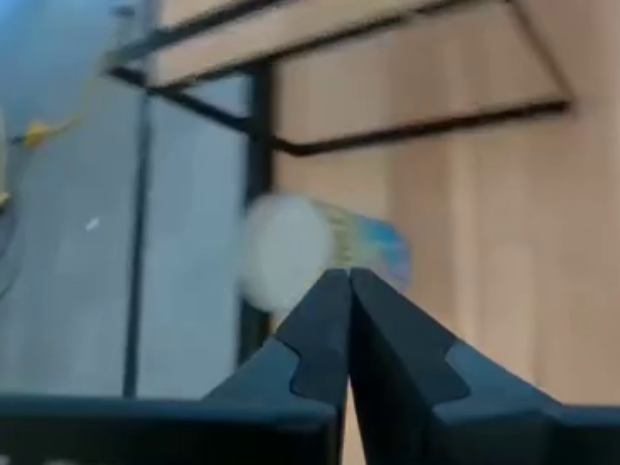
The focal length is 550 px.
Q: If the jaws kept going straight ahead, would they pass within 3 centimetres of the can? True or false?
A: False.
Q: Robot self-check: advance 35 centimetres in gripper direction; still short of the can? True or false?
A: False.
